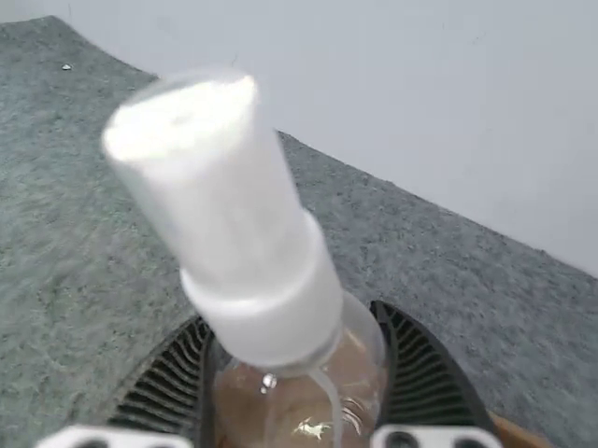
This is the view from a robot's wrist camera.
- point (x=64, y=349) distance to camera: 0.24m.
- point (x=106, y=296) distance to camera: 0.27m.
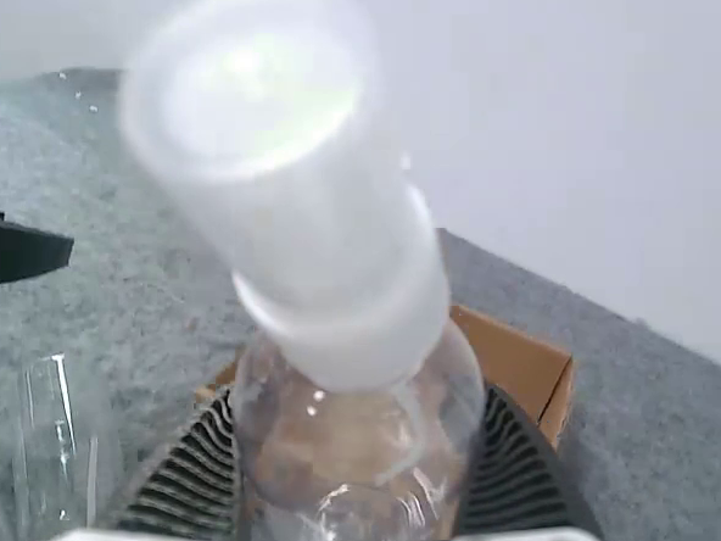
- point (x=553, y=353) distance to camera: 0.34m.
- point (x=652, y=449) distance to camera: 0.35m.
